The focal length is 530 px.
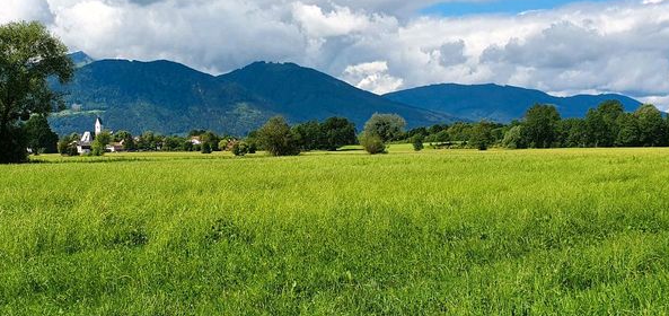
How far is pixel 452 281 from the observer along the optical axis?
8.32 metres

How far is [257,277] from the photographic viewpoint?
8.41 meters

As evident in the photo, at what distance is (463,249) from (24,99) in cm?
4941

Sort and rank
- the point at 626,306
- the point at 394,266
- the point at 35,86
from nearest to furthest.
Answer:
the point at 626,306 → the point at 394,266 → the point at 35,86

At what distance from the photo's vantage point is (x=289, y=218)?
11.7m

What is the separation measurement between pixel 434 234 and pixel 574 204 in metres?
5.51

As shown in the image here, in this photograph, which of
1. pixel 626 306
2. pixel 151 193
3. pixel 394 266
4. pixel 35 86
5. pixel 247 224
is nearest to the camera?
pixel 626 306

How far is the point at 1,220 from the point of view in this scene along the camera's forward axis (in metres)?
10.3

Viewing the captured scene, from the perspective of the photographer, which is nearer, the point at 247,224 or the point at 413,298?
the point at 413,298

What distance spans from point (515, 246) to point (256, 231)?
5.15m

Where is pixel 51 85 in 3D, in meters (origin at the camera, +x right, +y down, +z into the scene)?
(-29.55, -7.58, 53.65)

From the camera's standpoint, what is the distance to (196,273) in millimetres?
8421

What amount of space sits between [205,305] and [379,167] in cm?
2505

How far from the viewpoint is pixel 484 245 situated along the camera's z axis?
35.3 ft

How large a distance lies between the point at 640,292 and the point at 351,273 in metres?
3.94

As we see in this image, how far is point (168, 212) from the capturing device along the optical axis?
12098 millimetres

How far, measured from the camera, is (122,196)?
14.5 meters

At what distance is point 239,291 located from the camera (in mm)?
7674

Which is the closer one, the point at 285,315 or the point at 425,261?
the point at 285,315

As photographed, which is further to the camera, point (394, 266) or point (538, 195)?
point (538, 195)

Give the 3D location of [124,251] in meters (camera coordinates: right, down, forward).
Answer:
(-3.76, 1.67, 9.16)

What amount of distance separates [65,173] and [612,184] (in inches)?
900

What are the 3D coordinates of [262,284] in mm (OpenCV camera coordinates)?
(-1115, 1947, 7997)
